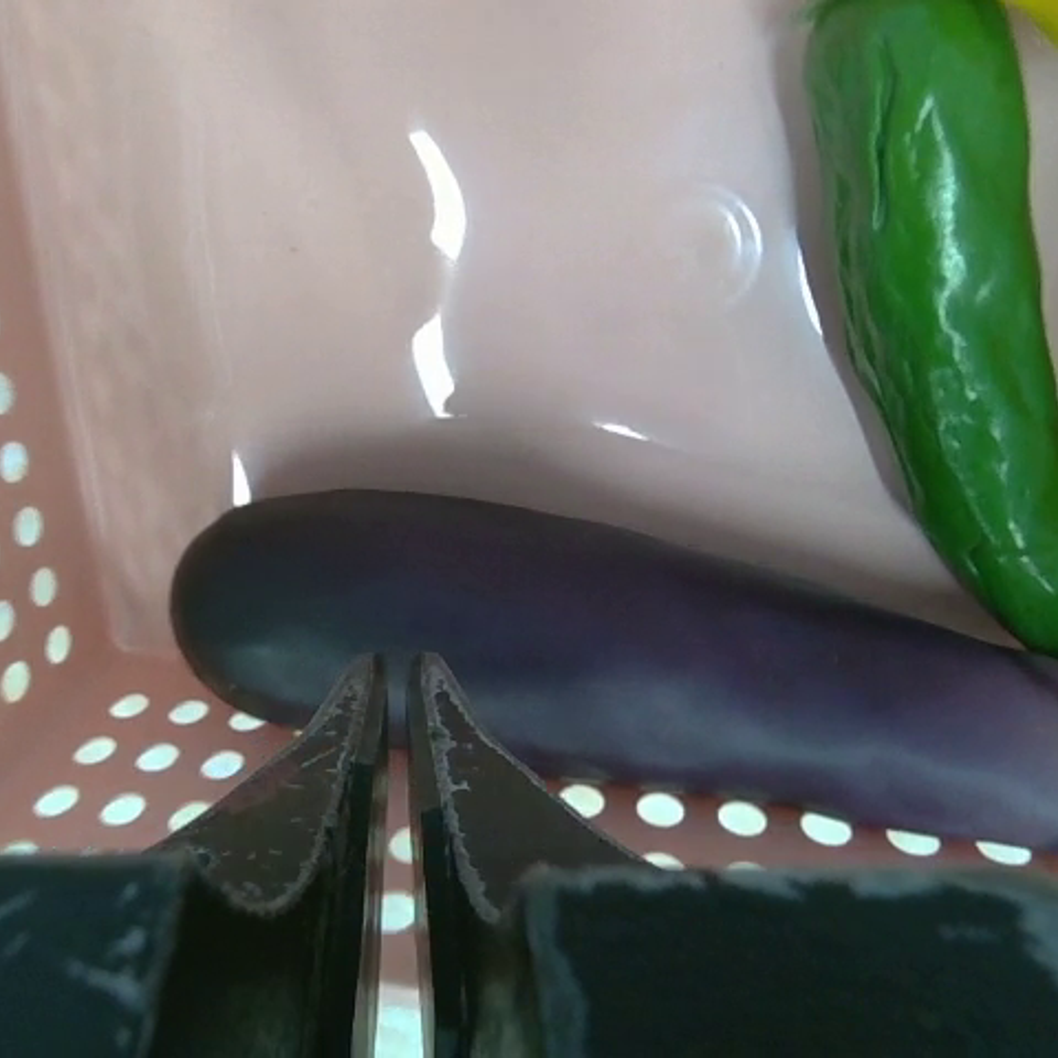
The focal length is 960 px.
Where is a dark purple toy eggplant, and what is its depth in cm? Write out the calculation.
Pixel: (660, 666)
Edges: (752, 797), (792, 583)
Apparent size = sqrt((792 - 752)^2 + (797 - 583)^2) = 218 px
Actual size: about 3.8 cm
Distance = focal length * actual size / apparent size = 960 * 3.8 / 218 = 16.7 cm
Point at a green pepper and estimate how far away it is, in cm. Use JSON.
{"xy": [913, 60], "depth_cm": 13.1}
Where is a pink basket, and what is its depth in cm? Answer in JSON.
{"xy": [206, 325], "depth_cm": 20.0}
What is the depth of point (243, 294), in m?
0.20
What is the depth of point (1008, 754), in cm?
15.4
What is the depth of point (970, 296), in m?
0.14
